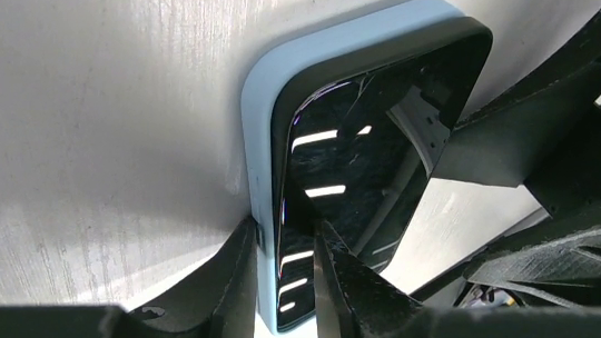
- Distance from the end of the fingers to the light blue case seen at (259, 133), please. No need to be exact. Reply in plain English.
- It's 53 millimeters.
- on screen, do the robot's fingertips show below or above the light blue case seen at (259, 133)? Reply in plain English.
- The robot's fingertips appear below the light blue case seen at (259, 133) in the image.
